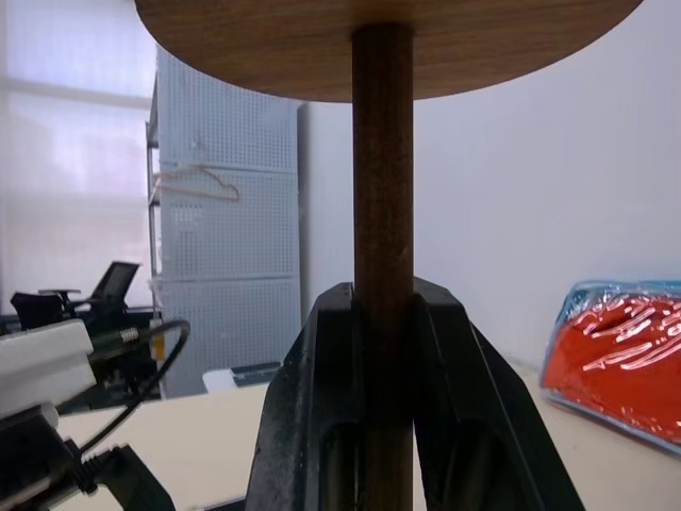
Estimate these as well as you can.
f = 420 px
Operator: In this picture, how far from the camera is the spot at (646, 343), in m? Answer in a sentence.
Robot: The camera sees the spot at (646, 343) at a depth of 0.553 metres.
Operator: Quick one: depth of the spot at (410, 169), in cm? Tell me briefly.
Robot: The depth of the spot at (410, 169) is 8.3 centimetres.
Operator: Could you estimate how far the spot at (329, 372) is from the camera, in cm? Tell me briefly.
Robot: The spot at (329, 372) sits 6.4 centimetres from the camera.
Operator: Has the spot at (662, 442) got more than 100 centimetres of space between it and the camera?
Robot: No.
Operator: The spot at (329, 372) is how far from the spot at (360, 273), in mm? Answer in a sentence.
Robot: In the real scene, the spot at (360, 273) and the spot at (329, 372) are separated by 25 millimetres, point to point.
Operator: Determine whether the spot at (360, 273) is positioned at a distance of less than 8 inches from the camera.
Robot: Yes.
